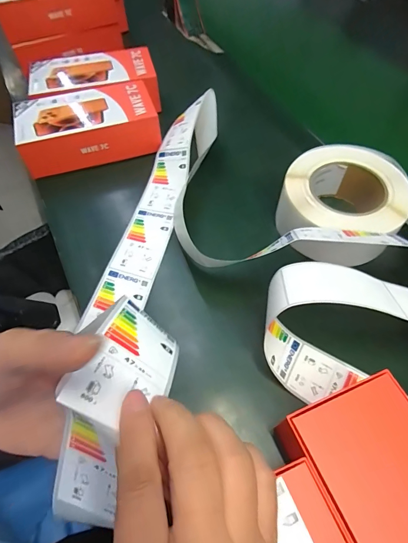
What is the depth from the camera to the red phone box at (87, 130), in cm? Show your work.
Opposite edges: (14, 144), (157, 112)
Real span across the view ≈ 20.3 cm
Apparent span = √((157 - 14)² + (144 - 112)²) = 147 px
Focal length ≈ 340 px
Distance = focal length × real span / apparent span = 340 × 20.3 / 147 = 47.0 cm
